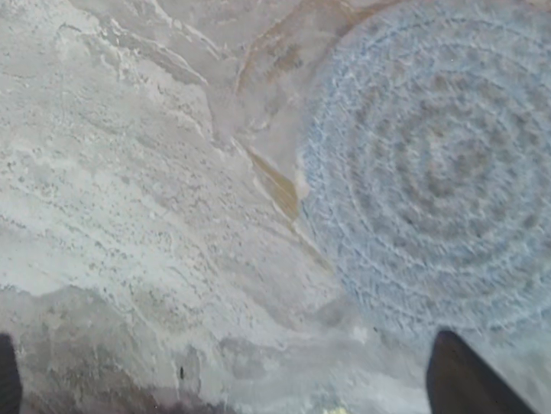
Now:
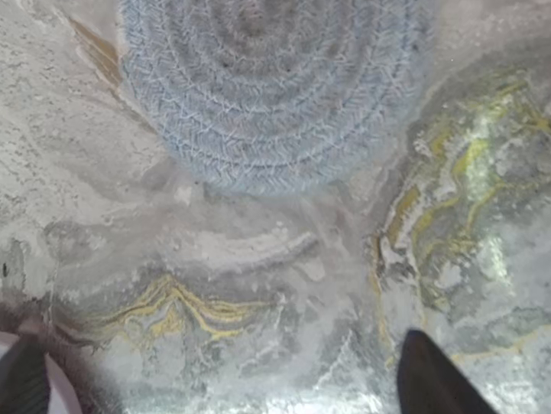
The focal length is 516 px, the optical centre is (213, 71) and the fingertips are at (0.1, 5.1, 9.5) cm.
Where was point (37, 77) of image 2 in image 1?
[216, 201]
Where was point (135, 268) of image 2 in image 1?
[308, 395]
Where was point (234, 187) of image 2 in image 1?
[416, 341]
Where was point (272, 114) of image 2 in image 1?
[459, 276]
